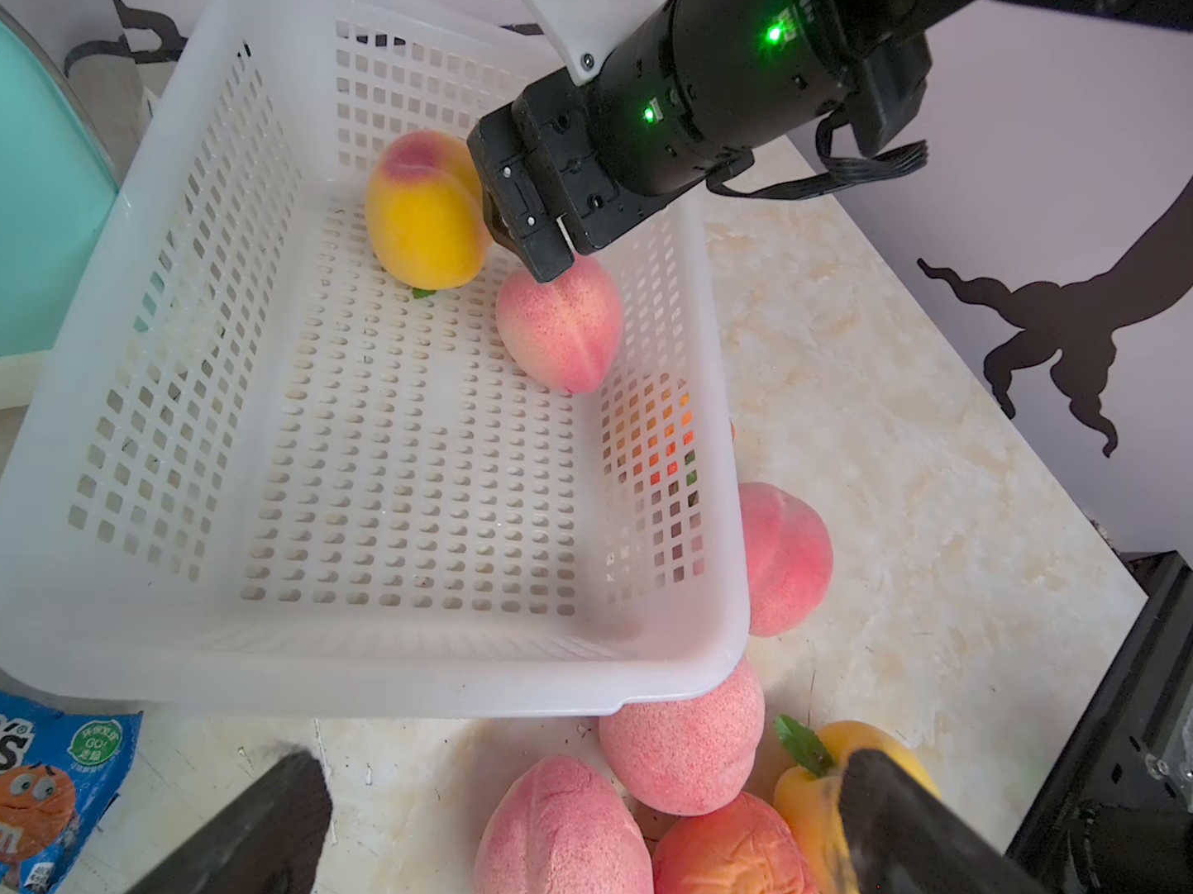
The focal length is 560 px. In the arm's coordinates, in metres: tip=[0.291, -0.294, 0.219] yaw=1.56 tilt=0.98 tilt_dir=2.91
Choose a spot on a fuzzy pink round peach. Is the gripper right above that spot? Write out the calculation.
Fuzzy pink round peach: at (563, 878)
Spot straight below the gripper: (446, 779)
Error right in the image ~ 0.039 m
Error up in the image ~ -0.031 m
Image right, in the arm's axes = (cos(yaw), sin(yaw)) = (cos(1.56), sin(1.56)) = (0.011, 1.000)
Image up, in the arm's axes = (-sin(yaw), cos(yaw)) = (-1.000, 0.011)
Move = error right * image right + error up * image up = 0.039 * (0.011, 1.000) + (-0.031) * (-1.000, 0.011) = (0.031, 0.039) m
Target = tip + move = (0.291, -0.294) + (0.031, 0.039) = (0.322, -0.255) m
Distance to move = sqrt(0.031**2 + 0.039**2) = 0.050 m
Lined up (within 0.02 m)? 0.050 >= 0.02, so no
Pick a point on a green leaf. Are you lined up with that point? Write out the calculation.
Green leaf: at (799, 741)
Spot straight below the gripper: (446, 779)
Error right in the image ~ 0.188 m
Error up in the image ~ 0.017 m
Image right, in the arm's axes = (cos(yaw), sin(yaw)) = (cos(1.56), sin(1.56)) = (0.011, 1.000)
Image up, in the arm's axes = (-sin(yaw), cos(yaw)) = (-1.000, 0.011)
Move = error right * image right + error up * image up = 0.188 * (0.011, 1.000) + 0.017 * (-1.000, 0.011) = (-0.015, 0.188) m
Target = tip + move = (0.291, -0.294) + (-0.015, 0.188) = (0.276, -0.106) m
Distance to move = sqrt((-0.015)**2 + 0.188**2) = 0.189 m
Lined up (within 0.02 m)? 0.189 >= 0.02, so no
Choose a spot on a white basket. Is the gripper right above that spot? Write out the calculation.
White basket: at (303, 517)
Spot straight below the gripper: (446, 779)
Error right in the image ~ -0.086 m
Error up in the image ~ 0.113 m
Image right, in the arm's axes = (cos(yaw), sin(yaw)) = (cos(1.56), sin(1.56)) = (0.011, 1.000)
Image up, in the arm's axes = (-sin(yaw), cos(yaw)) = (-1.000, 0.011)
Move = error right * image right + error up * image up = -0.086 * (0.011, 1.000) + 0.113 * (-1.000, 0.011) = (-0.114, -0.085) m
Target = tip + move = (0.291, -0.294) + (-0.114, -0.085) = (0.177, -0.379) m
Distance to move = sqrt((-0.114)**2 + (-0.085)**2) = 0.142 m
Lined up (within 0.02 m)? 0.142 >= 0.02, so no
